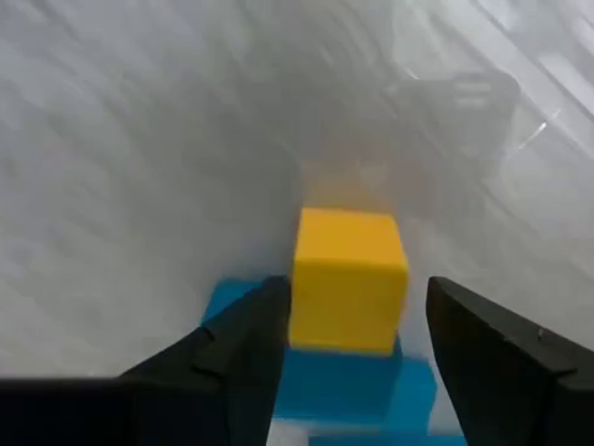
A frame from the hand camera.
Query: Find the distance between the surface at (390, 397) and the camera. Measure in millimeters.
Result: 126 millimeters
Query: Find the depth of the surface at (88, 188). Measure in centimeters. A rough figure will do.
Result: 13 centimeters
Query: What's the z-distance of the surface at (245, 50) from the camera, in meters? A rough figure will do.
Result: 0.11 meters
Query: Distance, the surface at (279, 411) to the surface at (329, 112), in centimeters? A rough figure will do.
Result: 9 centimeters
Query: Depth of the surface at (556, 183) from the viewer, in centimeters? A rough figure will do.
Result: 12 centimeters
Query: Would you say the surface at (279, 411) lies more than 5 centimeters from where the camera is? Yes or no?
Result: yes
